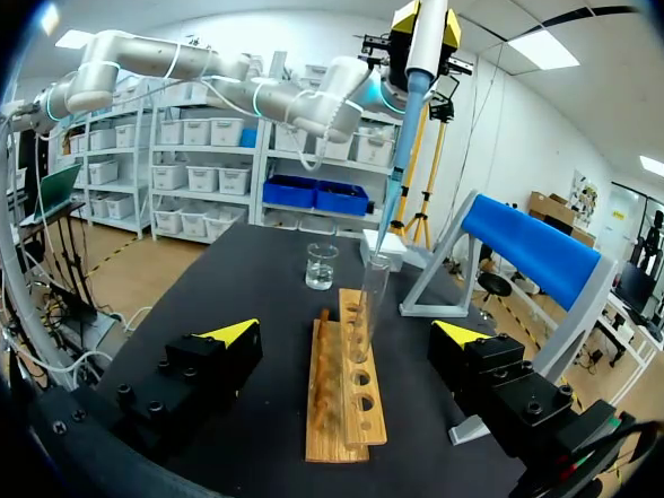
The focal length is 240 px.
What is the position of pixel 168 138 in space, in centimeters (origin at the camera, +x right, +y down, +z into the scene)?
(-155.0, -100.6, 166.4)

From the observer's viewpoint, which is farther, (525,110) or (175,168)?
(525,110)

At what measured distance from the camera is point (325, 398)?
248 millimetres

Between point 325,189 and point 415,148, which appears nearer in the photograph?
point 415,148

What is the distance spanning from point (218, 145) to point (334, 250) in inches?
67.67

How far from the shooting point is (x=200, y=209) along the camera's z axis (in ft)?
6.81

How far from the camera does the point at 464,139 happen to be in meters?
2.13

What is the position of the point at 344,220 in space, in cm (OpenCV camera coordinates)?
(12.7, -27.9, 234.1)

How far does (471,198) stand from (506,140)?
2841 millimetres

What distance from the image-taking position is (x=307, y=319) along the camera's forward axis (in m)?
0.41

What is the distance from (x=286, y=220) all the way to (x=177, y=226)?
1098 millimetres

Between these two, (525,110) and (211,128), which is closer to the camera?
(211,128)

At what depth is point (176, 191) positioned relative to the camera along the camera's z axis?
6.009ft

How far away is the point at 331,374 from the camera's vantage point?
290mm

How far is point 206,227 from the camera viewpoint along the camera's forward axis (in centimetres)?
193.4

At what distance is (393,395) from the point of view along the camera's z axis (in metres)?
0.28

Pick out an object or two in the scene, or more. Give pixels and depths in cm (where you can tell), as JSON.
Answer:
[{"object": "rack", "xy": [344, 394], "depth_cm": 19.6}, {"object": "pipette", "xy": [427, 33]}, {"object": "test tube", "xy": [374, 298], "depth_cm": 20.3}]

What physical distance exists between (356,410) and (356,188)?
2.27 metres
